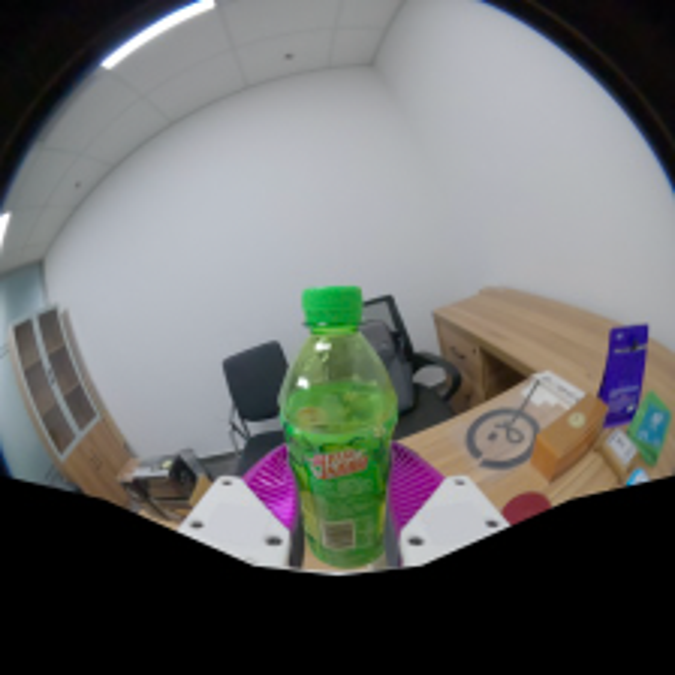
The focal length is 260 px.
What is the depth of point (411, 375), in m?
1.064
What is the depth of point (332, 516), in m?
0.100
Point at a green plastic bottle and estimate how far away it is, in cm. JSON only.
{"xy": [342, 432], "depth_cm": 9.1}
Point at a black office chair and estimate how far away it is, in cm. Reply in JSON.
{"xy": [257, 381], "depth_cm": 134.4}
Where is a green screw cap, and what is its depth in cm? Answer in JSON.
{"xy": [332, 305], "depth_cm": 9.9}
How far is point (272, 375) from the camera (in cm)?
134.0
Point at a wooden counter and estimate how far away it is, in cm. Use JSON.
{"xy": [531, 326], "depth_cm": 70.8}
